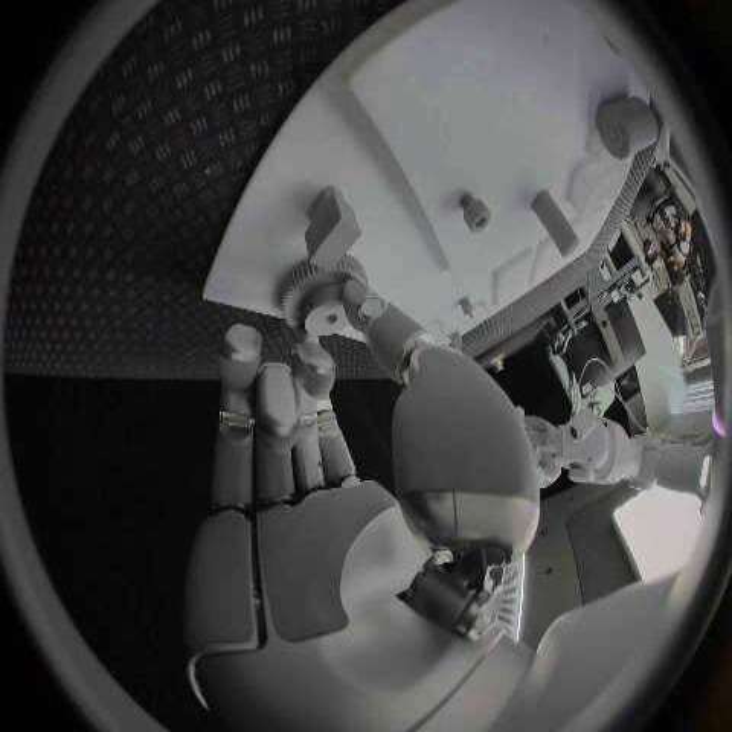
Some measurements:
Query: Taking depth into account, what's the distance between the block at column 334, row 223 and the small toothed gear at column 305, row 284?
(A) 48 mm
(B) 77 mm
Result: A
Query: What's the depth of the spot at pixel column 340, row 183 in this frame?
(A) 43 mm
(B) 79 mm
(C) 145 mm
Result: B
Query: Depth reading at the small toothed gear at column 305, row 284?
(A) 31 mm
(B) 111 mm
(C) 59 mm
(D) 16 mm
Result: B
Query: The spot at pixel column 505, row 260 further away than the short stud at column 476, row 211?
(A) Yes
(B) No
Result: A
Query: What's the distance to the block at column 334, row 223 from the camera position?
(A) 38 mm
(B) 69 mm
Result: B
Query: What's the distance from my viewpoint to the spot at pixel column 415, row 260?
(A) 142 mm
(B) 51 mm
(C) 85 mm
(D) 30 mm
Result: A
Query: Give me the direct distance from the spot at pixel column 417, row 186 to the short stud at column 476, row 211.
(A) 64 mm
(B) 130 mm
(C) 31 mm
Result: C
